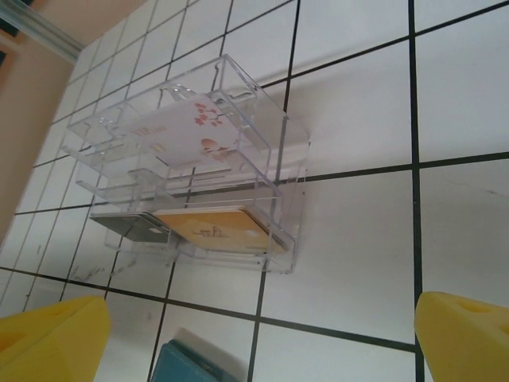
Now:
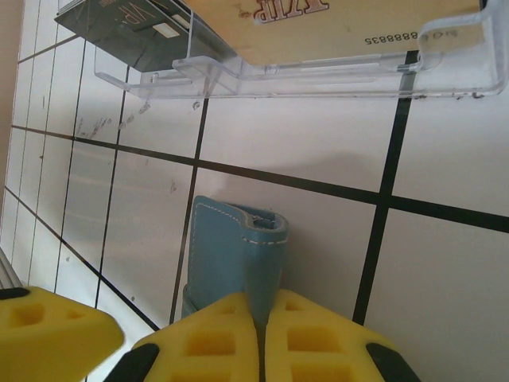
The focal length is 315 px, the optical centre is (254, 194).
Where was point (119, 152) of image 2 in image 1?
[109, 293]
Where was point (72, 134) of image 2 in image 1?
[66, 278]
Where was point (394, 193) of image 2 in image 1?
[261, 315]
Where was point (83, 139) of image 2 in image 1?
[77, 282]
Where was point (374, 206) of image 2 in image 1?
[253, 322]
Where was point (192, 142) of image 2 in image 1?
[164, 288]
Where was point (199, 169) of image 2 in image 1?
[167, 304]
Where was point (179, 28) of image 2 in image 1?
[162, 230]
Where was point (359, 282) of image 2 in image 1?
[249, 362]
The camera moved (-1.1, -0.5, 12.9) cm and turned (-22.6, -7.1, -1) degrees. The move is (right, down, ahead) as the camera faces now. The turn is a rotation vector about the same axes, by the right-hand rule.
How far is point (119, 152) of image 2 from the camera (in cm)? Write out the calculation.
Match in image 1: (109, 293)
Lens distortion: small
With the camera's turn undone = (109, 293) rotated by (22.6, 7.1, 1) degrees = (158, 162)
Disparity in x = 158 - 119 = 39 px
Pixels from centre = 158 - 254 = -96 px
Depth = (focal length * move right - pixels from centre * move ahead) / disparity = (315 * (-1.1) - (-96) * 12.9) / 39 = (-346.5 - (-1238.4)) / 39 = 891.9 / 39 = 22.9 cm
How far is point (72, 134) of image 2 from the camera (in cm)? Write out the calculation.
Match in image 1: (66, 278)
Lens distortion: small
With the camera's turn undone = (66, 278) rotated by (22.6, 7.1, 1) degrees = (119, 148)
Disparity in x = 119 - 72 = 47 px
Pixels from centre = 119 - 254 = -135 px
Depth = (focal length * move right - pixels from centre * move ahead) / disparity = (315 * (-1.1) - (-135) * 12.9) / 47 = (-346.5 - (-1741.5)) / 47 = 1395 / 47 = 29.7 cm
